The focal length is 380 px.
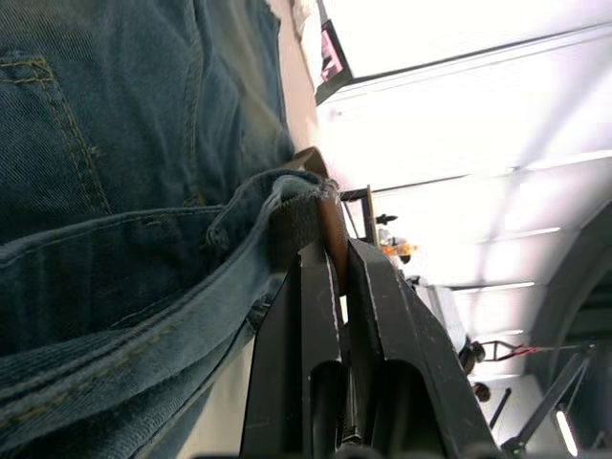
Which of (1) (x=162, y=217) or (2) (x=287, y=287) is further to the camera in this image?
(1) (x=162, y=217)

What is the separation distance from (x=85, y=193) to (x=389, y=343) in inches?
5.06

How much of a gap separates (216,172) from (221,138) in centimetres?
3.0

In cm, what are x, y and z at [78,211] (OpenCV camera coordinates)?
(-8.2, -0.6, 13.6)

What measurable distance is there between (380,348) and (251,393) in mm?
22

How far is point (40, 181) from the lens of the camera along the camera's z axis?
12.6cm

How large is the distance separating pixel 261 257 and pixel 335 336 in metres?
0.079

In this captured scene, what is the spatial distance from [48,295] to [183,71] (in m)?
0.154

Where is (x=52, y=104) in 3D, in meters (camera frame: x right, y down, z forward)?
(-0.092, -0.045, 0.136)

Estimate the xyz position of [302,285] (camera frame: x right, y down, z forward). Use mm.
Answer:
(-1, 11, 75)

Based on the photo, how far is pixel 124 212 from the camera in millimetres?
155

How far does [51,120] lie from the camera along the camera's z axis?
0.135 metres

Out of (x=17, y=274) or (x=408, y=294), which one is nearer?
(x=408, y=294)

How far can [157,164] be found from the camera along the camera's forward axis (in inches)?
7.23

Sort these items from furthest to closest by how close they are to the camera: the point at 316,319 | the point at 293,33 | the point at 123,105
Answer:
the point at 293,33
the point at 123,105
the point at 316,319

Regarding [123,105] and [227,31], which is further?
[227,31]

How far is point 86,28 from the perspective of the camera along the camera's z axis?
0.157 meters

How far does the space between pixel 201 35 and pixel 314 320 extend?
24.1 cm

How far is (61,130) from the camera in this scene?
5.43 inches

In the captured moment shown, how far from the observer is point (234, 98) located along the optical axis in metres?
0.283

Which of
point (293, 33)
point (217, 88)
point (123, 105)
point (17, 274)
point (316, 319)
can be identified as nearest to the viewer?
point (316, 319)

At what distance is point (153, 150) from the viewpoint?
0.184 metres

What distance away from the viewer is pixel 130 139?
0.558 feet
